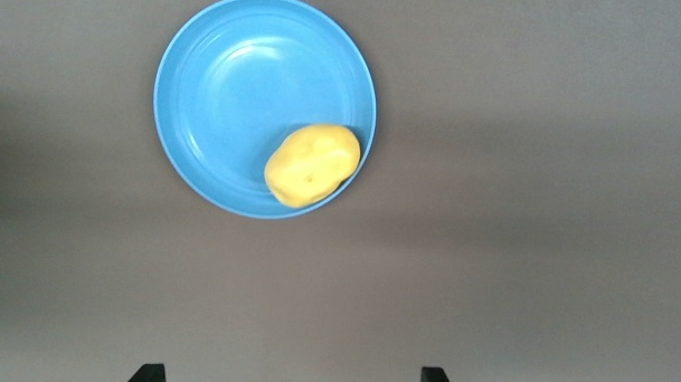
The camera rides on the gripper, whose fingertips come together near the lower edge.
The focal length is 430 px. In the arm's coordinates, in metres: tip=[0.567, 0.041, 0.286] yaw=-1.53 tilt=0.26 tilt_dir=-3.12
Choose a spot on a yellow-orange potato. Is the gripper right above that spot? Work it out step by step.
Yellow-orange potato: pixel (312, 164)
Going straight down, the gripper lands at: (311, 187)
Offset right in the image ≈ 0.001 m
Offset up in the image ≈ 0.022 m
Image right, in the arm's axes = (cos(yaw), sin(yaw)) = (cos(-1.53), sin(-1.53)) = (0.041, -0.999)
Image up, in the arm's axes = (-sin(yaw), cos(yaw)) = (0.999, 0.041)
Move = offset right × image right + offset up × image up = 0.001 × (0.041, -0.999) + 0.022 × (0.999, 0.041) = (0.022, 0.000) m
Goal = tip + move = (0.567, 0.041) + (0.022, 0.000) = (0.589, 0.041) m
Distance to move = √(0.022² + 0.000²) = 0.022 m
Lined up (within 0.02 m)? 0.022 ≥ 0.02, so no
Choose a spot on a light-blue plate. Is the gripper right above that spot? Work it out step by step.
Light-blue plate: pixel (235, 94)
Going straight down, the gripper lands at: (311, 187)
Offset right in the image ≈ -0.070 m
Offset up in the image ≈ 0.078 m
Image right, in the arm's axes = (cos(yaw), sin(yaw)) = (cos(-1.53), sin(-1.53)) = (0.041, -0.999)
Image up, in the arm's axes = (-sin(yaw), cos(yaw)) = (0.999, 0.041)
Move = offset right × image right + offset up × image up = -0.070 × (0.041, -0.999) + 0.078 × (0.999, 0.041) = (0.075, 0.073) m
Goal = tip + move = (0.567, 0.041) + (0.075, 0.073) = (0.642, 0.114) m
Distance to move = √(0.075² + 0.073²) = 0.105 m
Lined up (within 0.02 m)? 0.105 ≥ 0.02, so no
